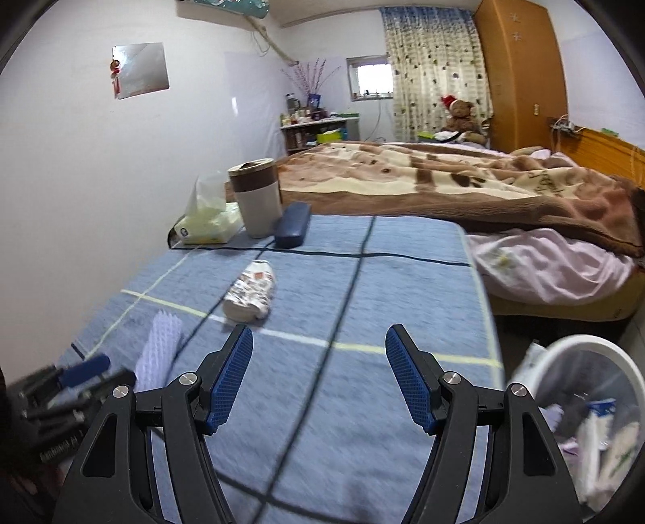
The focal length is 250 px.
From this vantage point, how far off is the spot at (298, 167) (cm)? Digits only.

106.6

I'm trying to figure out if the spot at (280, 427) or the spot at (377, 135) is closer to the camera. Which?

spot at (280, 427)

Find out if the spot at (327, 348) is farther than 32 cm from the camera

no

